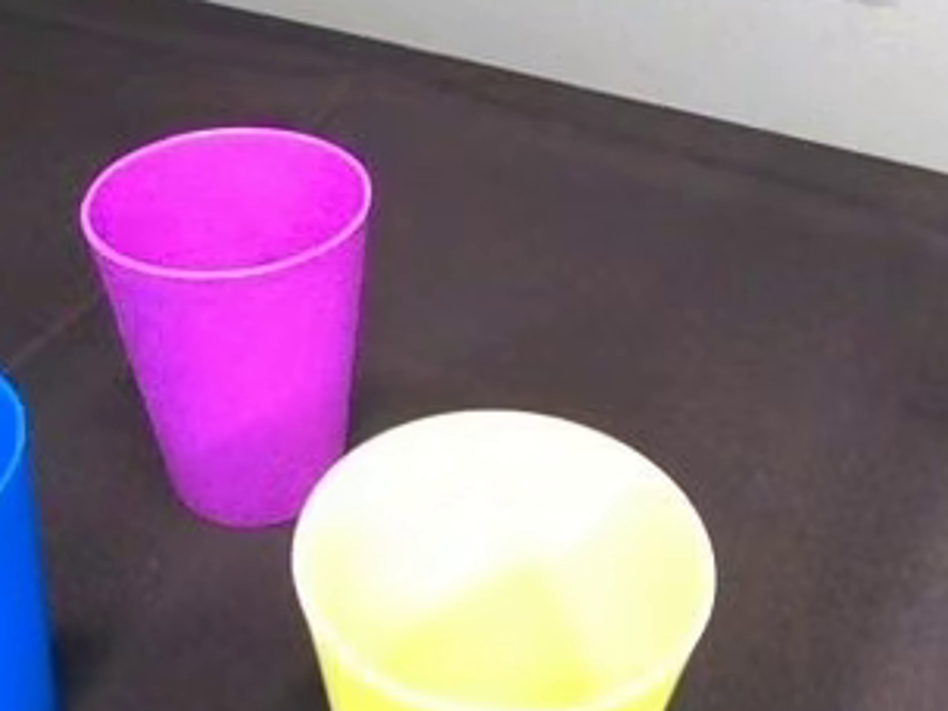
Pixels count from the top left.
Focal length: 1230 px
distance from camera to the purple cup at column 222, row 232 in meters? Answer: 0.305 m
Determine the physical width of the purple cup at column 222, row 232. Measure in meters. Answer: 0.051 m
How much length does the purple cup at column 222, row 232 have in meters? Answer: 0.095 m
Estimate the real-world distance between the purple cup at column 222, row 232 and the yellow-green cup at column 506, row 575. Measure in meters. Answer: 0.125 m
